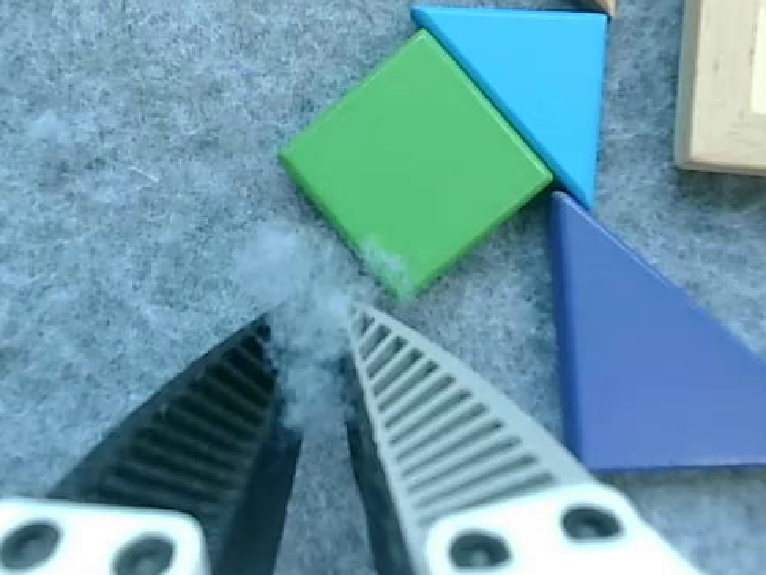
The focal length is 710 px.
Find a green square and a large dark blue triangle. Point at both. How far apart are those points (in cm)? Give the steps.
Green square: pixel (413, 164), depth ≈ 12.1 cm
Large dark blue triangle: pixel (665, 389), depth ≈ 11.5 cm
Gap across the image ≈ 5.4 cm
Depth gap = 12.1 − 11.5 = 0.6 cm
Straight-line distance = √(gap across the image² + depth gap²) = √(5.4² + 0.6²) = 5.4 cm
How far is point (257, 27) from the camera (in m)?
0.134
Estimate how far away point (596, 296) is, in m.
0.117
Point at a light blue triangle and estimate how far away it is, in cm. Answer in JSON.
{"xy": [536, 62], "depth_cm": 12.1}
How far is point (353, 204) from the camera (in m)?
0.121
